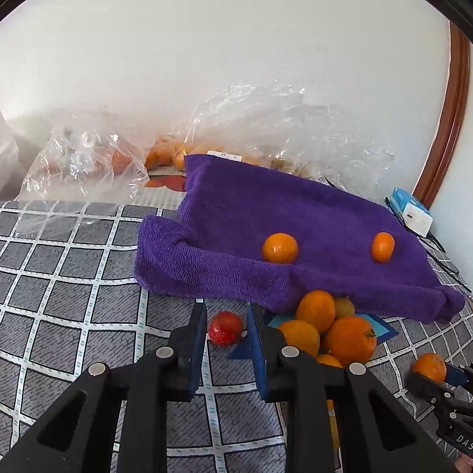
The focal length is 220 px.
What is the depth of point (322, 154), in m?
0.371
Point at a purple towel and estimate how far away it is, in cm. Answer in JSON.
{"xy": [206, 253], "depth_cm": 14.9}
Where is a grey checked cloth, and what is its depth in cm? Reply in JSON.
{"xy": [38, 307], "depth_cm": 12.2}
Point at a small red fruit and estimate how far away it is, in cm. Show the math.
Location: (224, 330)
Edges: (222, 346), (227, 311)
Apparent span = sqrt((227 - 222)^2 + (346 - 311)^2) = 35 px
True span ≈ 2.3 cm
Depth = focal length * true span / apparent span = 220 * 2.3 / 35 = 14.5 cm
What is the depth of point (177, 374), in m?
0.066
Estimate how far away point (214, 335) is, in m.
0.135
